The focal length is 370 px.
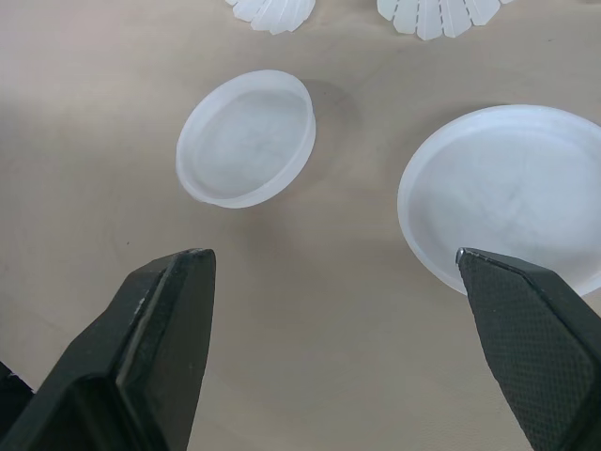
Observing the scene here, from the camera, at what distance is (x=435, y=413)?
0.278ft

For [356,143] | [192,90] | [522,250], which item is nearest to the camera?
[522,250]

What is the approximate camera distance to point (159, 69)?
20.4 cm

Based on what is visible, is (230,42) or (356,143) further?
(230,42)

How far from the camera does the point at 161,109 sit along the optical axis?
0.621 feet

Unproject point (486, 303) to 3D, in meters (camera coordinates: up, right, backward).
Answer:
(-0.018, 0.043, -0.085)

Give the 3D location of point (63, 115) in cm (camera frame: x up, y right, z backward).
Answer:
(6.8, -14.5, -22.4)

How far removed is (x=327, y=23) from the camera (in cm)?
16.9

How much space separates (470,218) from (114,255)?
144 millimetres

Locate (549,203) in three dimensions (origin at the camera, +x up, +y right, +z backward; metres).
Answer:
(0.007, 0.071, -0.104)

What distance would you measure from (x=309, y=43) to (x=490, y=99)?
0.277 feet

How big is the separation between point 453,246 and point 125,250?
13.2 centimetres

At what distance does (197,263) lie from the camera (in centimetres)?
8.4

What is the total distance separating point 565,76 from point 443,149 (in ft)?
0.152

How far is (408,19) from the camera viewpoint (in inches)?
5.98

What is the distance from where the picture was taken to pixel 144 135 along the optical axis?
0.610ft

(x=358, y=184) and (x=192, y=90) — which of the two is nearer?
(x=358, y=184)

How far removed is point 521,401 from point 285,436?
5.6cm

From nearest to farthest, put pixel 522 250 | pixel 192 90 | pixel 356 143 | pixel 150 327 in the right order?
pixel 150 327 → pixel 522 250 → pixel 356 143 → pixel 192 90

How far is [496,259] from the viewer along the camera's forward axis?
8.2 centimetres

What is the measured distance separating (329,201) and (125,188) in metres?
0.104

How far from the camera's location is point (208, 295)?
0.299 ft

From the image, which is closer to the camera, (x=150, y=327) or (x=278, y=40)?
(x=150, y=327)
